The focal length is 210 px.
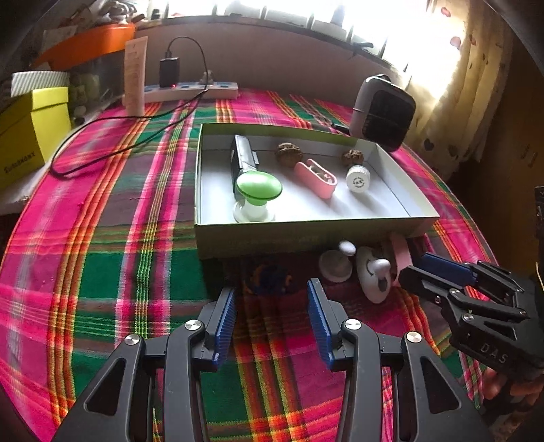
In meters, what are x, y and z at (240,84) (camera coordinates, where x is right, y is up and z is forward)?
(-0.089, 0.417, 0.490)

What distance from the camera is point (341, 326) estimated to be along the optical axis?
77 mm

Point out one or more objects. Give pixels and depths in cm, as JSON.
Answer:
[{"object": "white cap", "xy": [357, 179], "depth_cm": 21.0}, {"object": "shallow green box", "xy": [306, 238], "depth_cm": 14.0}, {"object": "pink case", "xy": [316, 177], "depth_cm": 19.6}]

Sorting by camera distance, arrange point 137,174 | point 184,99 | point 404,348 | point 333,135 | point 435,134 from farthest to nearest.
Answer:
point 435,134 > point 184,99 > point 333,135 > point 137,174 > point 404,348

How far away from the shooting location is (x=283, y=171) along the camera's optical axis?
21.7 centimetres

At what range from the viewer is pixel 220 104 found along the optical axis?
1.108 ft

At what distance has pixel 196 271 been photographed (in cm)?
13.1

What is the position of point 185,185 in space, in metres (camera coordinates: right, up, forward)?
(-0.080, 0.042, 0.178)

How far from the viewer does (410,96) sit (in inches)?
10.18

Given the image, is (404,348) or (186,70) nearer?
(404,348)

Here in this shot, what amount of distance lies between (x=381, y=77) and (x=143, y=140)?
1.381 ft

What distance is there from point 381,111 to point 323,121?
129 millimetres

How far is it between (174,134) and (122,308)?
8.89 inches

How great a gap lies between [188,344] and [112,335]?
0.243ft

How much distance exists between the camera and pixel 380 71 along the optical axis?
50.1 centimetres

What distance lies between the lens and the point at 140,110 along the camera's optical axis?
25.9 cm

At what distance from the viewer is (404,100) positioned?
258mm

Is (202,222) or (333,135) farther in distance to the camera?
(333,135)
